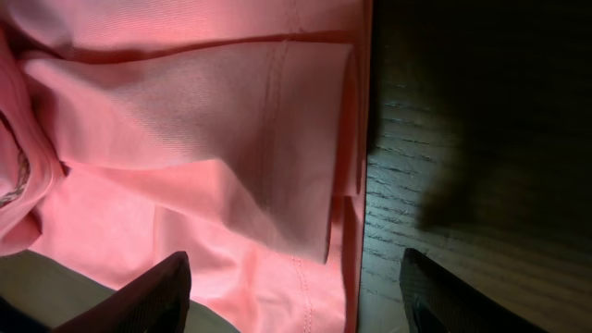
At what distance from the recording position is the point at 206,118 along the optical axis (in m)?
0.087

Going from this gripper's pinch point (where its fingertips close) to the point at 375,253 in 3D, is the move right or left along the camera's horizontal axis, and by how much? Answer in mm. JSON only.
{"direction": "right", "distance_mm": 32}

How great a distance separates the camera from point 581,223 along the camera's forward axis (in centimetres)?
8.6

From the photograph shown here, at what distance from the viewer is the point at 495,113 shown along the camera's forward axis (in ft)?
0.269

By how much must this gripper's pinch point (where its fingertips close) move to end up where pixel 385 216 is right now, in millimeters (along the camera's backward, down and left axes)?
(-14, -16, -33)

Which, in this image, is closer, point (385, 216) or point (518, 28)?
point (518, 28)

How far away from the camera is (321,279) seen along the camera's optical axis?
0.120 meters

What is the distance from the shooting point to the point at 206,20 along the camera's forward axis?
0.088 metres

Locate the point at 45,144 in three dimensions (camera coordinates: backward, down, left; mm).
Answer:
(-135, -9, 113)

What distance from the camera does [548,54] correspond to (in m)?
0.073

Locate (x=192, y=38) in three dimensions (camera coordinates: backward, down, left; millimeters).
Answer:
(-91, -39, 31)

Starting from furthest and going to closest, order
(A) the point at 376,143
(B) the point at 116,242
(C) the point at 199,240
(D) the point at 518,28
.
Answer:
(B) the point at 116,242
(C) the point at 199,240
(A) the point at 376,143
(D) the point at 518,28

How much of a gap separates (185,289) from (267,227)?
0.106ft

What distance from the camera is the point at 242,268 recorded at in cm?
13.5

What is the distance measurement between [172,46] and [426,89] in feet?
0.258

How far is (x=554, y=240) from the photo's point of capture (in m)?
0.090

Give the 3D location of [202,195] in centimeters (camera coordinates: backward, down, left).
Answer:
(-11.5, 1.2, 3.5)

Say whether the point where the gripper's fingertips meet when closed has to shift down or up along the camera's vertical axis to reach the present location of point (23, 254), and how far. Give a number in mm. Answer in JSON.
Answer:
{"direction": "down", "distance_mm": 40}

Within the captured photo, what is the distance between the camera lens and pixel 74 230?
0.184 metres

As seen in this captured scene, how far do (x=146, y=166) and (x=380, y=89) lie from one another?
0.081 m

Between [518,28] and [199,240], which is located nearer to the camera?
[518,28]

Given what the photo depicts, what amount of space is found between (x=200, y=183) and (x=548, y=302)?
0.417 ft

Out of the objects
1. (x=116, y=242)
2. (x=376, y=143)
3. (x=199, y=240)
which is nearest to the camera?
(x=376, y=143)

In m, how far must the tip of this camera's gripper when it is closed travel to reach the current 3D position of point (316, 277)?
0.029

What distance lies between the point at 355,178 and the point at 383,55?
0.037 metres

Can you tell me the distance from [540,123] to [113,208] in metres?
0.182

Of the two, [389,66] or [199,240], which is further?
[199,240]
